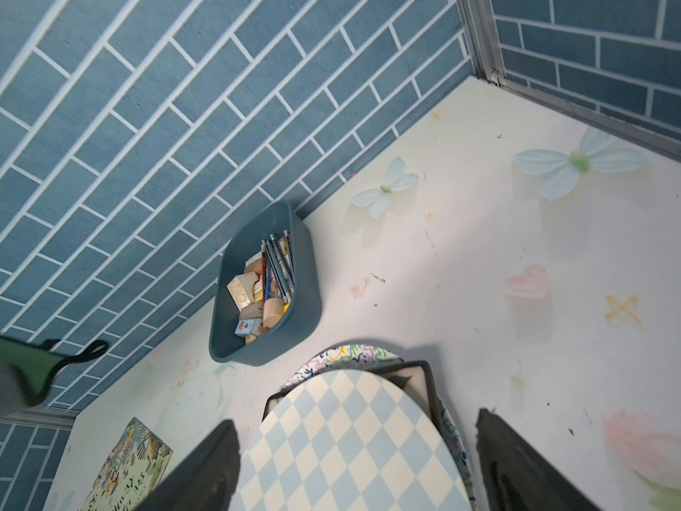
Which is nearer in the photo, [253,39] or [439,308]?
[439,308]

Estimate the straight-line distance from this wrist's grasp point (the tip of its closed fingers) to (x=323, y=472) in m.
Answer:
0.225

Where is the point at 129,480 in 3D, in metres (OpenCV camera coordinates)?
(-0.343, 0.343, 0.469)

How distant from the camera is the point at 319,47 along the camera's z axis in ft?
1.384

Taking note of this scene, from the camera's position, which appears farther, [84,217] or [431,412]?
[84,217]

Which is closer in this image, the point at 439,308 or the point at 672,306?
the point at 672,306

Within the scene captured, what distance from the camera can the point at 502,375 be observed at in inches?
9.43

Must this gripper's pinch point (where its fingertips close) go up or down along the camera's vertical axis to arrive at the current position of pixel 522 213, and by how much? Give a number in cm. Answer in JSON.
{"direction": "up", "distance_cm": 9.6}

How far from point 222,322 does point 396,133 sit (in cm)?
42.7

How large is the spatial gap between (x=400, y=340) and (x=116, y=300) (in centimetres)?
60.2

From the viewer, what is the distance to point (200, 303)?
0.667 m

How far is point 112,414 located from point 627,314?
34.21 inches

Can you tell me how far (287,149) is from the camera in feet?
1.653

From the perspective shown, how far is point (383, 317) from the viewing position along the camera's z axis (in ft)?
1.119

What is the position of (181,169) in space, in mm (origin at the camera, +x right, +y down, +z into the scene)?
(-259, -130, 485)

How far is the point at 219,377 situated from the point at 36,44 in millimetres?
460

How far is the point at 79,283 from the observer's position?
56.3cm

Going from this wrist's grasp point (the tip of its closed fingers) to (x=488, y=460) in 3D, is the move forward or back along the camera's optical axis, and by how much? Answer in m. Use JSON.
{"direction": "back", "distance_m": 0.017}

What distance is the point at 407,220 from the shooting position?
0.399 meters

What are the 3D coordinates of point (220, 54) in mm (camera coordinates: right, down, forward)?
(-160, -251, 401)

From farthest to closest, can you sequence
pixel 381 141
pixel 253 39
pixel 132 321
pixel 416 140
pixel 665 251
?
pixel 132 321 → pixel 381 141 → pixel 416 140 → pixel 253 39 → pixel 665 251

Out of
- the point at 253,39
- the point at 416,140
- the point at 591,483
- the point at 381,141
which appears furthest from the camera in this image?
the point at 381,141

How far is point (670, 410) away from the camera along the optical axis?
0.175m

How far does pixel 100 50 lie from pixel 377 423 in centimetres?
51.5

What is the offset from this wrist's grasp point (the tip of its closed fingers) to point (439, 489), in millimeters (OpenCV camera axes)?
(69, 109, 112)

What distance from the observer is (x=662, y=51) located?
25.9 cm

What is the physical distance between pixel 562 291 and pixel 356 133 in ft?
1.283
